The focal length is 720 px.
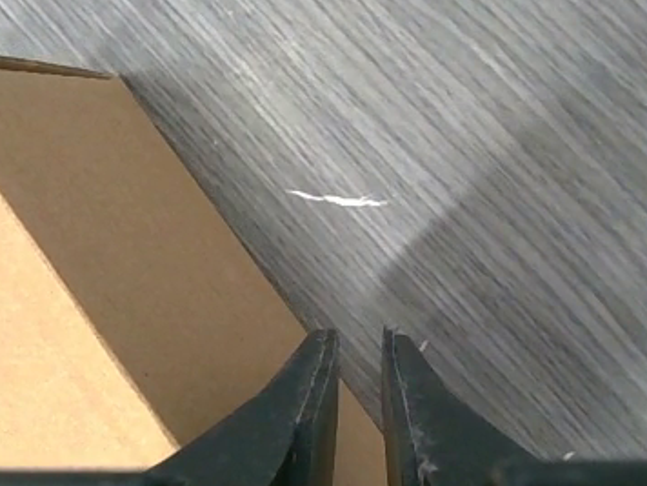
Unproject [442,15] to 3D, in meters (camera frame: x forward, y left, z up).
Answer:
(0.163, -0.027, 0.052)

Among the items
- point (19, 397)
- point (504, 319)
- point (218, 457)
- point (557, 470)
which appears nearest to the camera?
point (557, 470)

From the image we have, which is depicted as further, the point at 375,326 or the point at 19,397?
the point at 375,326

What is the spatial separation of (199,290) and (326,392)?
0.056m

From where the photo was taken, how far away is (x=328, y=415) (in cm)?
12.3

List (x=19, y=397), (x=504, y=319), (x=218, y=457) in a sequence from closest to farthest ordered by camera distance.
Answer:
(x=218, y=457) → (x=19, y=397) → (x=504, y=319)

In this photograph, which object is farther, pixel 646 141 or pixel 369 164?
pixel 369 164

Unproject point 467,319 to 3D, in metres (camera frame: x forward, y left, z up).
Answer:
(0.172, -0.035, -0.019)

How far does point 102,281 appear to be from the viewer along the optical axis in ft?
0.472

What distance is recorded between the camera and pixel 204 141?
190 mm

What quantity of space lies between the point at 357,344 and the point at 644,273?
72 millimetres

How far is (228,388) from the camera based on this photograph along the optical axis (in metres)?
0.152

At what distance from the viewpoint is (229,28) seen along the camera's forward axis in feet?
0.598

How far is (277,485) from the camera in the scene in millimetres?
71

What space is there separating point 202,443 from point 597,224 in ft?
0.352

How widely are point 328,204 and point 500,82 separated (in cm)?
5.1

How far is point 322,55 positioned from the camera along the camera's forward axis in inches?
6.89

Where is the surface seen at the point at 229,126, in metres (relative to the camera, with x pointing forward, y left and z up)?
(0.187, 0.024, 0.030)

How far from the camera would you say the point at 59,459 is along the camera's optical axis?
14.8 cm

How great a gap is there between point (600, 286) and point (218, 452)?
108mm

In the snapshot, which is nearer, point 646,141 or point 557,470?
point 557,470

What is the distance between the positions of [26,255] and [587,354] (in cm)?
12.3

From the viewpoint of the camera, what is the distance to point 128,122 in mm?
184
